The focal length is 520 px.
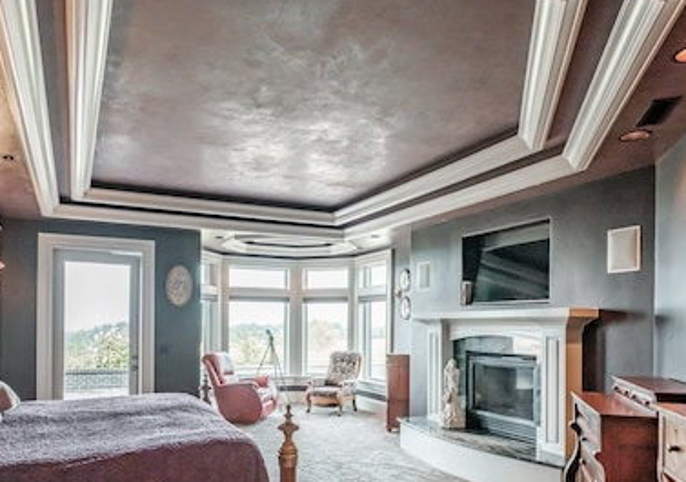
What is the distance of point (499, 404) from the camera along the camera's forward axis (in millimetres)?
5191

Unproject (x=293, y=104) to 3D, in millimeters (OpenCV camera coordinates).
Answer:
(-330, -856, 3434)

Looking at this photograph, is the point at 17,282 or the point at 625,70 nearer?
the point at 625,70

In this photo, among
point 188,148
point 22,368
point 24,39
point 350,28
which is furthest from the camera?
point 22,368

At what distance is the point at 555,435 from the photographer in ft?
14.1

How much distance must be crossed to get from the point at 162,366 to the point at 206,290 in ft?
7.10

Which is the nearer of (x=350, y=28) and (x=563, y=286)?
(x=350, y=28)

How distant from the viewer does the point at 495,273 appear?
5469 millimetres

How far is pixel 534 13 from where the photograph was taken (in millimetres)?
2491

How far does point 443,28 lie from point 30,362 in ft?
17.5

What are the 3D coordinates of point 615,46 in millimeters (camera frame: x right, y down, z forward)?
(1176, -829, 2498)

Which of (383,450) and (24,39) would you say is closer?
(24,39)

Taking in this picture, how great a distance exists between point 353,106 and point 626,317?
256cm

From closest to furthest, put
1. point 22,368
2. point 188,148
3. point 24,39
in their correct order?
point 24,39 < point 188,148 < point 22,368

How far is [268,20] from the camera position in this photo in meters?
2.44

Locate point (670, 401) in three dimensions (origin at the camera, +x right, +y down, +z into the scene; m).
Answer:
(1.63, 0.82, 2.69)

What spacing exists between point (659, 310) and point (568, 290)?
89 centimetres

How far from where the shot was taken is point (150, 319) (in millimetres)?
6028

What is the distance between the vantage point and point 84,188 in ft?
15.9

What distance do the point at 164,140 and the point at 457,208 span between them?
9.38ft

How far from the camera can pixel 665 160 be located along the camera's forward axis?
3.79m

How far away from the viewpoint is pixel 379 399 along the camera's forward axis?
7.73 m

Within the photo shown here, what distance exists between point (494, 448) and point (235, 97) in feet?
11.6
